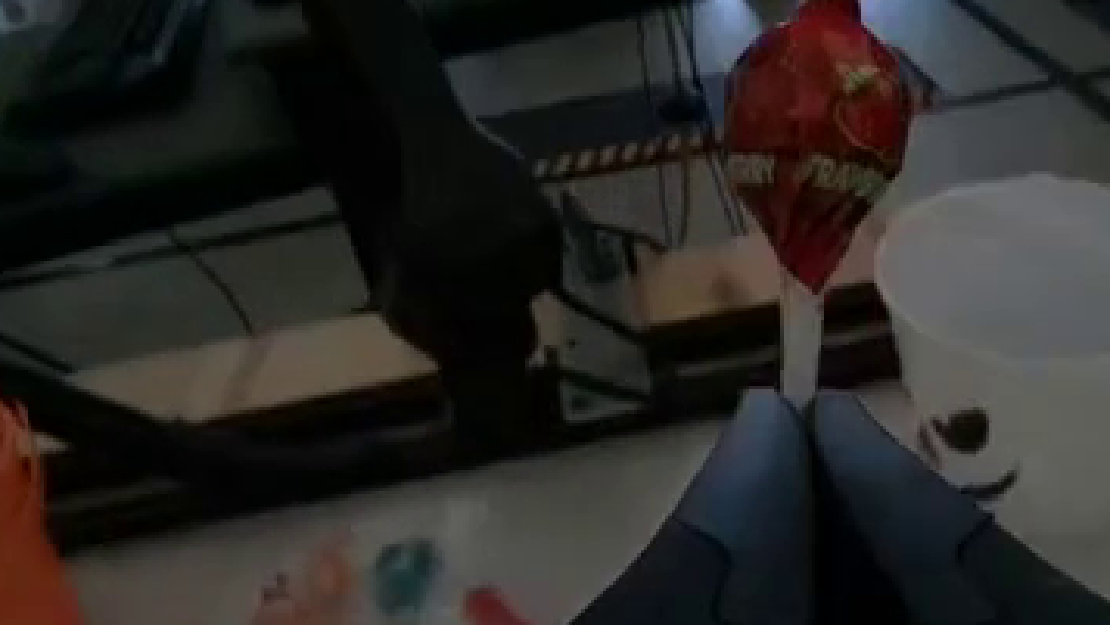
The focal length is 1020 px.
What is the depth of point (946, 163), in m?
2.546
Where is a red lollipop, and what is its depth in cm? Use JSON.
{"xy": [822, 135], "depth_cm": 10.6}
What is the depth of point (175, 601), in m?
0.496
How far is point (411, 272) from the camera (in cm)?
47.8
